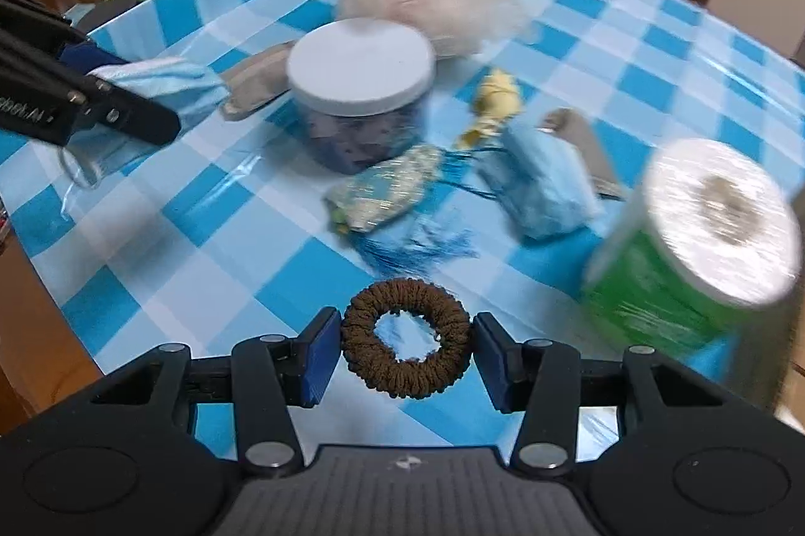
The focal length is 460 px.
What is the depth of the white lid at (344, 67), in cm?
29.7
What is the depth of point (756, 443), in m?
0.052
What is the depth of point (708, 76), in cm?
41.1
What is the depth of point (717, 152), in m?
0.210
